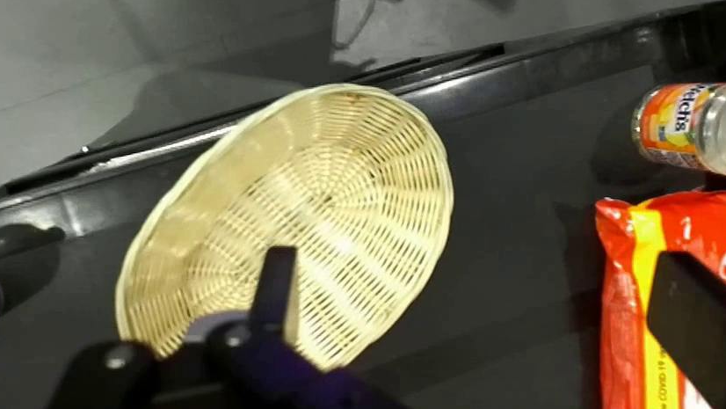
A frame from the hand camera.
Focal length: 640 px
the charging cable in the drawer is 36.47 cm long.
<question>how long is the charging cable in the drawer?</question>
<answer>it's 36.47 cm long.</answer>
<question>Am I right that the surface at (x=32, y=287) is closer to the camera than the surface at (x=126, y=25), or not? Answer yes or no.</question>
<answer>Yes</answer>
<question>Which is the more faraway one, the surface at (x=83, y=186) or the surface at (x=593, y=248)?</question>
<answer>The surface at (x=593, y=248)</answer>
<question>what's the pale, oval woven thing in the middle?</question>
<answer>it's a wicker basket.</answer>
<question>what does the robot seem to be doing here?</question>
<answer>reaching into or handling the basket</answer>
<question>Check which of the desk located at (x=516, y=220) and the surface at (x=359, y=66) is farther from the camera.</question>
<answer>The surface at (x=359, y=66)</answer>
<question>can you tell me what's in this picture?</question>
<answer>a black gripper is over a pale oval wicker basket on a dark surface, with a welch's drink and a red and yellow packet off to the right.</answer>
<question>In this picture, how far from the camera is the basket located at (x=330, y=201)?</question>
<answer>45.6 cm</answer>
